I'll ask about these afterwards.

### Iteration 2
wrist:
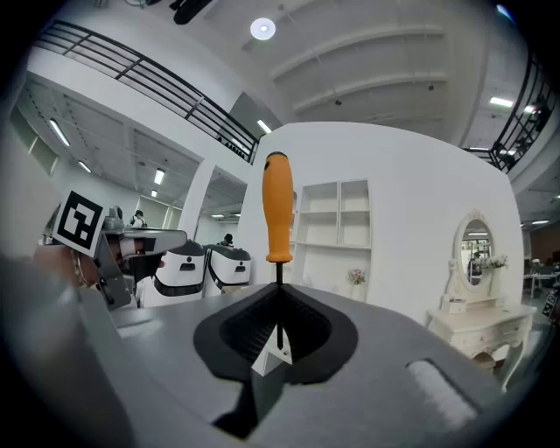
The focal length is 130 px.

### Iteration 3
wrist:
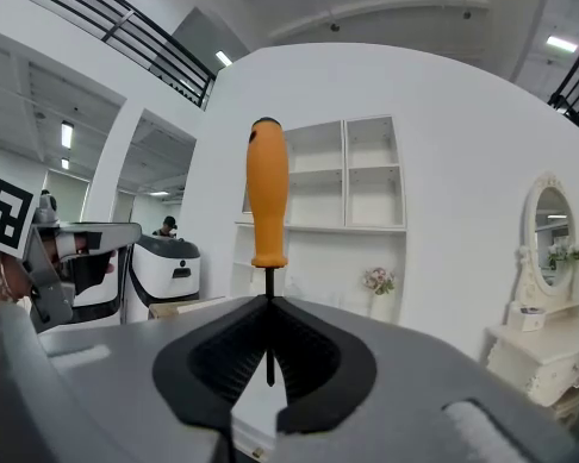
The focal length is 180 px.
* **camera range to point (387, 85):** 0.99 metres.
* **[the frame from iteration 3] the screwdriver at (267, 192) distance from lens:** 0.11 metres.
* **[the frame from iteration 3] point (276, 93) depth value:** 1.38 metres.
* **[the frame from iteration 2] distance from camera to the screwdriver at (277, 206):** 0.11 metres.
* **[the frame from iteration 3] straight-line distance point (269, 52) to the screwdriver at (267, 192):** 2.52 metres.
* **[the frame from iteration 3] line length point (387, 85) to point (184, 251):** 1.95 metres.
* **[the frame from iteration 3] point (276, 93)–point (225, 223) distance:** 1.29 metres.
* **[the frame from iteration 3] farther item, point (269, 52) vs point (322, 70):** Point (269, 52).
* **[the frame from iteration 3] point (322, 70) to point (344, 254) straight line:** 1.54 metres.
